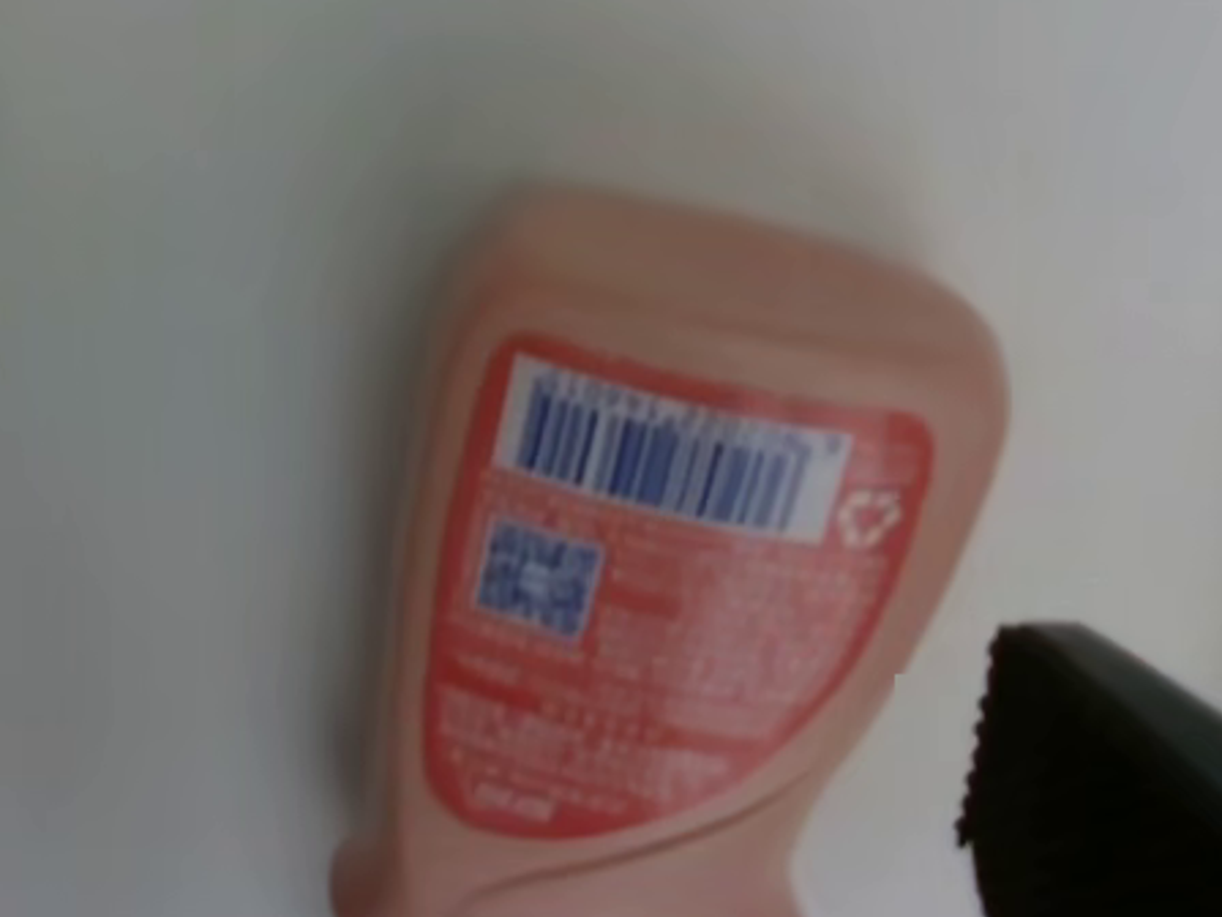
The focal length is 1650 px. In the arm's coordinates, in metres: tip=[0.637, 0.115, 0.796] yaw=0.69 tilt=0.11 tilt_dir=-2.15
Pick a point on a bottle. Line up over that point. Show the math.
Bottle: at (672, 582)
Where the gripper would land: (466, 387)
Error right in the image ~ 0.021 m
Error up in the image ~ -0.014 m
Image right, in the arm's axes = (cos(yaw), sin(yaw)) = (cos(0.69), sin(0.69)) = (0.771, 0.637)
Image up, in the arm's axes = (-sin(yaw), cos(yaw)) = (-0.637, 0.771)
Move = error right * image right + error up * image up = 0.021 * (0.771, 0.637) + (-0.014) * (-0.637, 0.771) = (0.025, 0.003) m
Target = tip + move = (0.637, 0.115) + (0.025, 0.003) = (0.662, 0.118) m
Distance to move = sqrt(0.025**2 + 0.003**2) = 0.025 m
Lined up before the move (within 0.02 m)? 0.025 >= 0.02, so no
